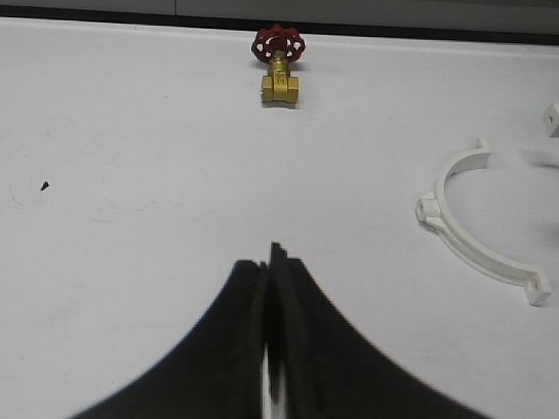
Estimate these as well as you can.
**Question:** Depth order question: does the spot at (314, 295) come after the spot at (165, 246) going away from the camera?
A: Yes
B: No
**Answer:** B

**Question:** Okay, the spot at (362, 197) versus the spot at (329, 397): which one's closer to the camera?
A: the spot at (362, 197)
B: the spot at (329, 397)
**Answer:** B

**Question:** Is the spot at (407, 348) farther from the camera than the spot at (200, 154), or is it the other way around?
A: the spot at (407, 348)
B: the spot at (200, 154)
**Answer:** B

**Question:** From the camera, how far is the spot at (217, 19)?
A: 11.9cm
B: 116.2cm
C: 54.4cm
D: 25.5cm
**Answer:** C

